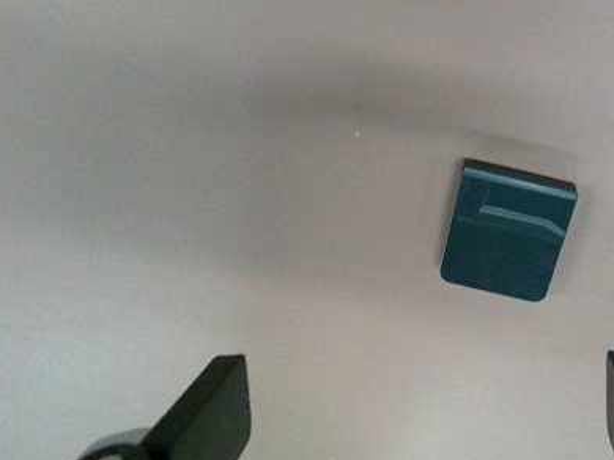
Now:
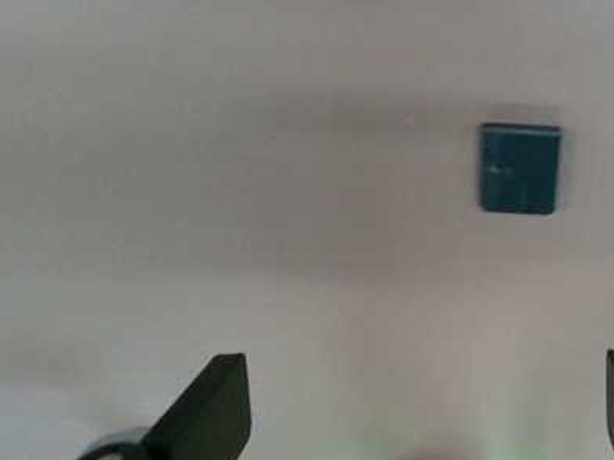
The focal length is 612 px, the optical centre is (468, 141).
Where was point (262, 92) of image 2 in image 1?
[146, 54]
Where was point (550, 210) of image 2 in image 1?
[539, 296]
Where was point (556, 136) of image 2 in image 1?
[568, 199]
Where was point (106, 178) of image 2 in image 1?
out of view
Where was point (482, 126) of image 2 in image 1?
[464, 163]
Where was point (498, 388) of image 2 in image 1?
out of view
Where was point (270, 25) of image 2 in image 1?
out of view
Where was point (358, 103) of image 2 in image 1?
[286, 96]
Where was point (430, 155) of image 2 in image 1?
[381, 187]
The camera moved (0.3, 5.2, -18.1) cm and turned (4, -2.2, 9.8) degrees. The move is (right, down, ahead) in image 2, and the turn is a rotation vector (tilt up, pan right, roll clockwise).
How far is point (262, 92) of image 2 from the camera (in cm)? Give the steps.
In image 1: (146, 54)
Lens distortion: small
Corrected for the turn = (146, 54) rotated by (-4, 2.2, -9.8) degrees = (170, 151)
Shift in x = 170 - 262 = -92 px
Pixels from centre = 170 - 468 = -298 px
Depth = (focal length × move right - pixels from centre × move ahead) / shift = (612 × 0.3 - (-298) × (-18.1)) / (-92) = (183.6 - 5393.8) / (-92) = -5210.2 / (-92) = 56.6 cm
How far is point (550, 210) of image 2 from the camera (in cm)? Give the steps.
In image 1: (539, 296)
Lens distortion: small
Corrected for the turn = (539, 296) rotated by (-4, 2.2, -9.8) degrees = (594, 326)
Shift in y = 326 - 210 = 116 px
Pixels from centre = 326 - 141 = 185 px
Depth = (focal length × move down - pixels from centre × move ahead) / shift = (612 × 5.2 - 185 × (-18.1)) / 116 = (3182.4 - (-3348.5)) / 116 = 6530.9 / 116 = 56.3 cm
